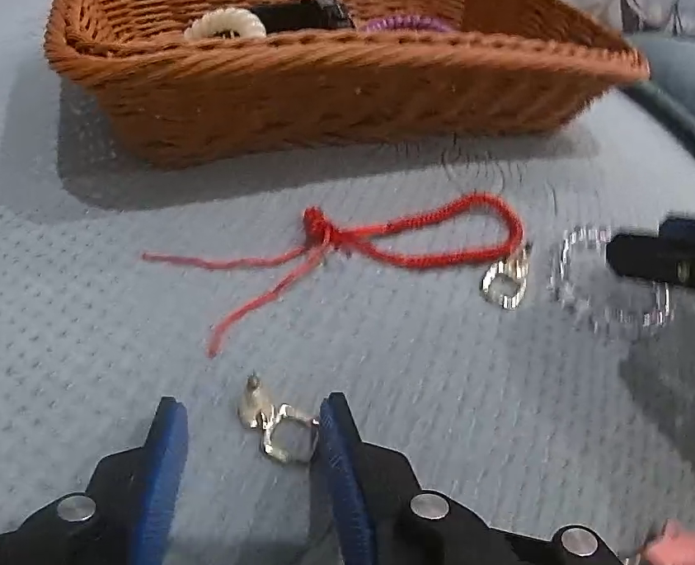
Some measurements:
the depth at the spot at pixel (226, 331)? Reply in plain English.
Estimated at 142 mm.
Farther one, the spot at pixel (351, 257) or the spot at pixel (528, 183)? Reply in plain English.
The spot at pixel (528, 183) is further.
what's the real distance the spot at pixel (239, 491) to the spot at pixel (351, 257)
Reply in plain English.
87 mm
